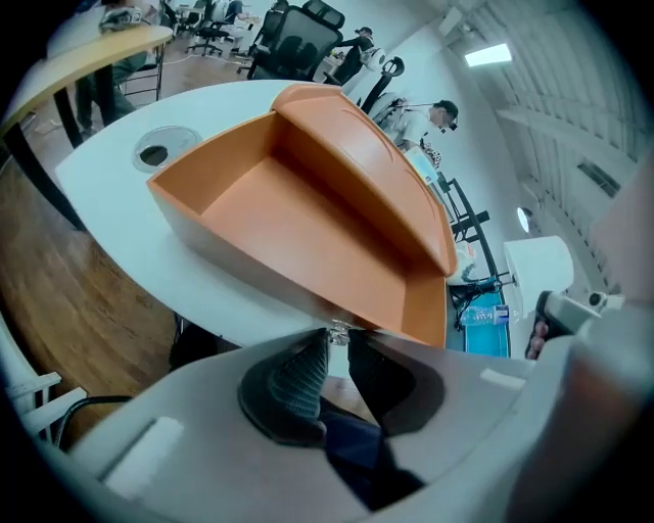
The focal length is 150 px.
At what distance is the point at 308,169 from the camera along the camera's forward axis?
14.3 cm

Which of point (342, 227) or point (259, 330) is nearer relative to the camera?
point (259, 330)

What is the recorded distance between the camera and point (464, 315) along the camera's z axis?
0.40 meters

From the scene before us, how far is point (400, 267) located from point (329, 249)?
4.30 inches

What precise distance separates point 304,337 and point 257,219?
92 mm

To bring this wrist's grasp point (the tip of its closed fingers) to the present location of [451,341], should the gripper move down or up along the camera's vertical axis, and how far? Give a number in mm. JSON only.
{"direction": "down", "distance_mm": 168}

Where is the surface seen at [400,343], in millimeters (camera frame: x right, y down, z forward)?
(42, 50, 79)

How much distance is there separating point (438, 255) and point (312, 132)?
179mm

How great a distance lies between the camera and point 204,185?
0.07 meters

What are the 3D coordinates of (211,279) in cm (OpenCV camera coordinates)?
(-7.3, 1.2, 8.1)

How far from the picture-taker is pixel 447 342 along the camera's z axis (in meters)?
0.30

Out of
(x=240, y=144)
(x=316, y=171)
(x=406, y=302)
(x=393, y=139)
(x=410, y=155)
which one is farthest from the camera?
(x=393, y=139)

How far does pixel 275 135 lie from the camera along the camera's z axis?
0.353ft

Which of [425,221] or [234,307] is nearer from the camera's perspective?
[234,307]

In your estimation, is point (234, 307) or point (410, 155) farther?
point (410, 155)

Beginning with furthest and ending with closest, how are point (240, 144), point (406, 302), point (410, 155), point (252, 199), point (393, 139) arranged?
1. point (393, 139)
2. point (410, 155)
3. point (406, 302)
4. point (252, 199)
5. point (240, 144)

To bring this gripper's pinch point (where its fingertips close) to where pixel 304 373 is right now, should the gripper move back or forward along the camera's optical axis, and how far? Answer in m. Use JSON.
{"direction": "back", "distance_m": 0.032}

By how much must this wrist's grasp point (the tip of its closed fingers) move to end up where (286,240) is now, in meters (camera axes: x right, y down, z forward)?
(-0.041, -0.068, 0.008)

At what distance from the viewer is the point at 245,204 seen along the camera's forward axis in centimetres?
10.5

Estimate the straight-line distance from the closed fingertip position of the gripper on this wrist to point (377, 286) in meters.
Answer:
0.07

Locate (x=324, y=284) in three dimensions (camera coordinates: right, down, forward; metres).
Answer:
(-0.004, 0.021, 0.127)

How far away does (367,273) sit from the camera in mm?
157

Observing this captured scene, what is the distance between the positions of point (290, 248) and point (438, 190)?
1.62 metres

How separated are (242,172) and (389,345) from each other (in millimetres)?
161

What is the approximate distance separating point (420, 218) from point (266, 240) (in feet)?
0.53

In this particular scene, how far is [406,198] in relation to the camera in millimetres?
149

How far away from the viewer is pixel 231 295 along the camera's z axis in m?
0.09
